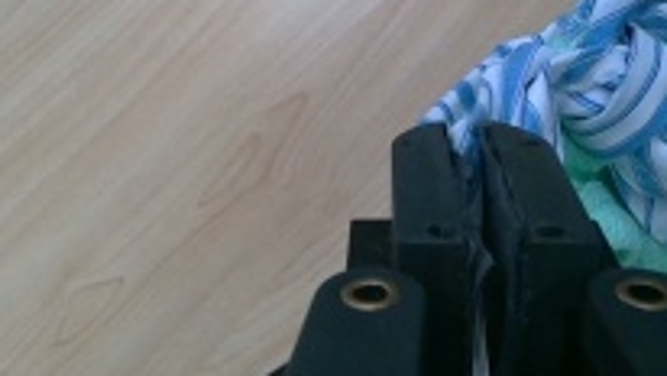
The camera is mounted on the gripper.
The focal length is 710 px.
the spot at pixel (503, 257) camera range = 8.2 cm.
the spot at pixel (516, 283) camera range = 7.6 cm.
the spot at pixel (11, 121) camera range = 31.8 cm.
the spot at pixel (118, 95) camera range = 31.0 cm.
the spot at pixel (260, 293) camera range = 25.1 cm.
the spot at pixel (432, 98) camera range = 26.9 cm.
